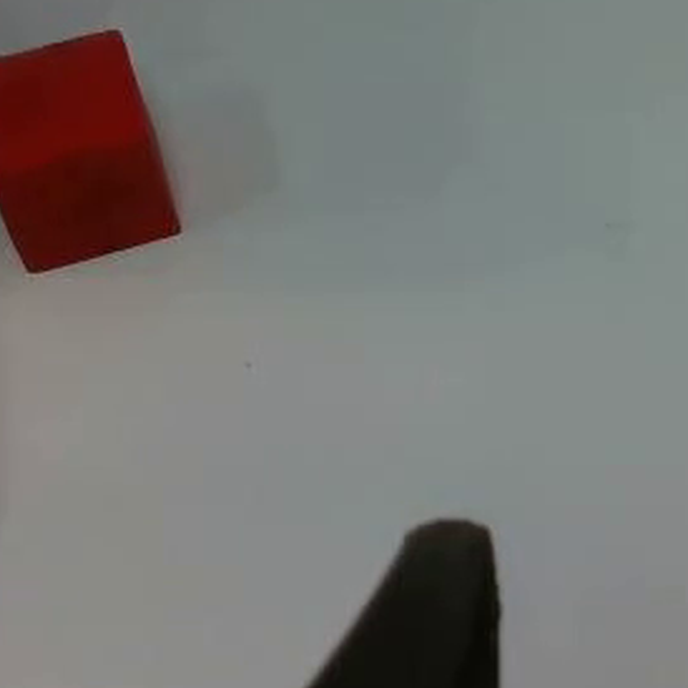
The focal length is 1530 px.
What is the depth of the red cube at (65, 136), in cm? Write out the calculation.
Real size ≈ 6.7 cm
Edges: (41, 49), (98, 255)
Size in the image = √((98 − 41)² + (255 − 49)²) = 214 px
Depth = focal length × real size ÷ size in the image = 1530 × 6.7 ÷ 214 = 47.9 cm
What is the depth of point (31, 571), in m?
0.42
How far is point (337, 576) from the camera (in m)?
0.42
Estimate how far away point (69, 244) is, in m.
0.48
